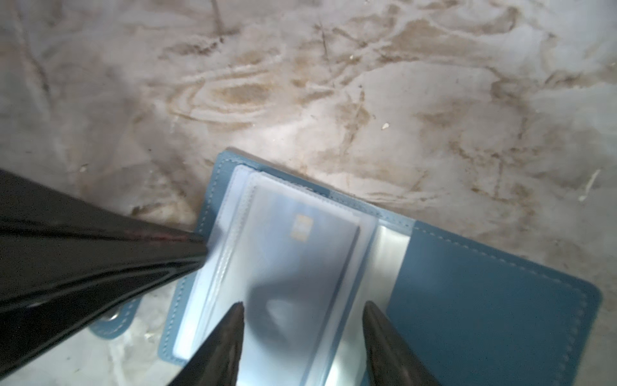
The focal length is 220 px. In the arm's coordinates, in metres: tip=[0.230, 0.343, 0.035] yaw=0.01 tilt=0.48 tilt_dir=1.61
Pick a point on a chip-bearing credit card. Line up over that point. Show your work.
Chip-bearing credit card: pixel (300, 253)
Spot straight below the gripper: (305, 303)
Gap right in the image: about -0.002 m
Gap up in the image: about 0.022 m
Image right, in the arm's axes = (cos(yaw), sin(yaw)) = (cos(0.01), sin(0.01)) = (1.000, 0.010)
Image up, in the arm's axes = (-sin(yaw), cos(yaw)) = (-0.010, 1.000)
Move = gap right * image right + gap up * image up = -0.002 * (1.000, 0.010) + 0.022 * (-0.010, 1.000) = (-0.002, 0.022) m
Target = tip + move = (0.230, 0.343) + (-0.002, 0.022) = (0.228, 0.365) m
Distance to move = sqrt((-0.002)^2 + 0.022^2) = 0.022 m
Lined up to begin with (within 0.02 m)? 0.022 >= 0.02, so no
